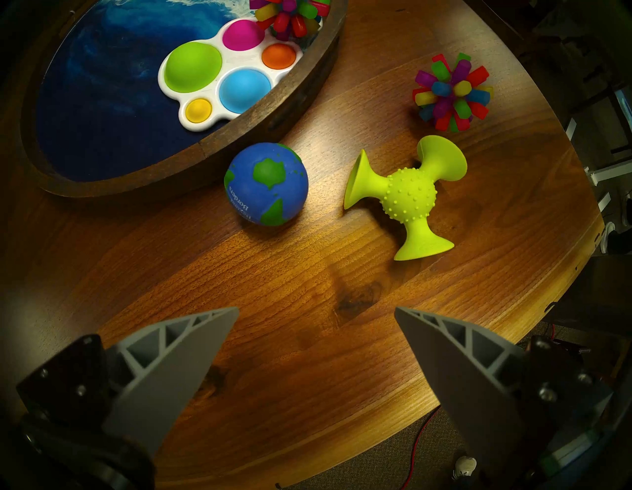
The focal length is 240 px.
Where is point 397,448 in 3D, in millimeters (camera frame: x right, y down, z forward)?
(384, 952, 981)

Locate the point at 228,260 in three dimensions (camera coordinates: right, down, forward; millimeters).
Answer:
(-80, 13, 218)

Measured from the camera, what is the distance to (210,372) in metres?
0.213

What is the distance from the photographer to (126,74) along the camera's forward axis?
0.206 metres

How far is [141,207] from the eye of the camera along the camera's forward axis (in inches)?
8.47

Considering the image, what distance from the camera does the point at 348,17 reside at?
0.236 m

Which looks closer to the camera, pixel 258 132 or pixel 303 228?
pixel 258 132

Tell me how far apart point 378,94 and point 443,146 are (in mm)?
96

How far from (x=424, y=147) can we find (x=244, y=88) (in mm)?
169

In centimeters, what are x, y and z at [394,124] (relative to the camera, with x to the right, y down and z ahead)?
(8.1, -12.4, 23.3)

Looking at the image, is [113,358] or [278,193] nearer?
[113,358]

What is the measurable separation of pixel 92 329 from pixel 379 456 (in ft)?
4.239

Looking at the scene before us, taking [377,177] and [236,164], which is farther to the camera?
[377,177]

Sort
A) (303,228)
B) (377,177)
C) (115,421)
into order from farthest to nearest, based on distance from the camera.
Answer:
(303,228), (377,177), (115,421)

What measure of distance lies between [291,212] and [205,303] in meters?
0.120

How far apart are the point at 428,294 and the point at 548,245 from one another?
0.562 feet

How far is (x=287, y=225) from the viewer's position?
0.223m

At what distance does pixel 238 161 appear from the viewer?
6.54 inches

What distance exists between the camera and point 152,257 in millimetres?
214

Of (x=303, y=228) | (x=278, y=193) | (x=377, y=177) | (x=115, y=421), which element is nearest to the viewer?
(x=115, y=421)

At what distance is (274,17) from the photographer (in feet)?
0.606

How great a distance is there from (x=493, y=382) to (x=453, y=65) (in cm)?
33.3

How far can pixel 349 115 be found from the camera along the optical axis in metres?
0.231
